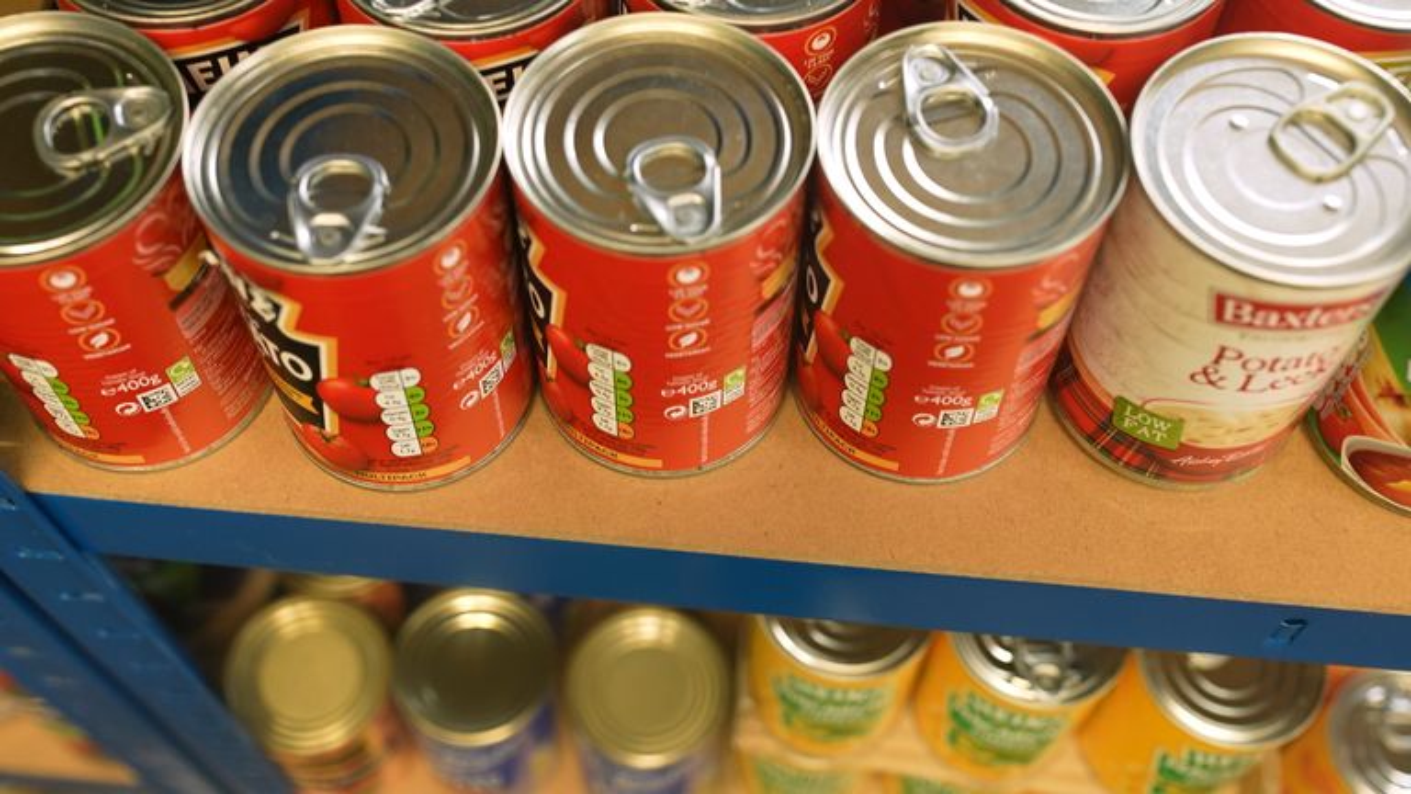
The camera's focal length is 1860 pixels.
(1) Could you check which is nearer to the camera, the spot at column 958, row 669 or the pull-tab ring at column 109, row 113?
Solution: Of the two, the spot at column 958, row 669 and the pull-tab ring at column 109, row 113, the one nearest the camera is the pull-tab ring at column 109, row 113.
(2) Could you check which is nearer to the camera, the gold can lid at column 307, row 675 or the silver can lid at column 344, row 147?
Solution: Of the two, the gold can lid at column 307, row 675 and the silver can lid at column 344, row 147, the one nearest the camera is the silver can lid.
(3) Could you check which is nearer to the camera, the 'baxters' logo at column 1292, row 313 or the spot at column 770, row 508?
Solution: Of the two, the 'baxters' logo at column 1292, row 313 and the spot at column 770, row 508, the one nearest the camera is the 'baxters' logo at column 1292, row 313.
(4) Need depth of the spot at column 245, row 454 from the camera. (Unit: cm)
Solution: Measured from the camera, the spot at column 245, row 454 is 55.4 cm away.
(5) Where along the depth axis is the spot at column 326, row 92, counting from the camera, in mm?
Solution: Relative to the camera, the spot at column 326, row 92 sits at a depth of 499 mm.
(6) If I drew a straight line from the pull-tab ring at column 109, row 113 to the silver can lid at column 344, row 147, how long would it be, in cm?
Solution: A straight line from the pull-tab ring at column 109, row 113 to the silver can lid at column 344, row 147 would be 6.4 cm long.
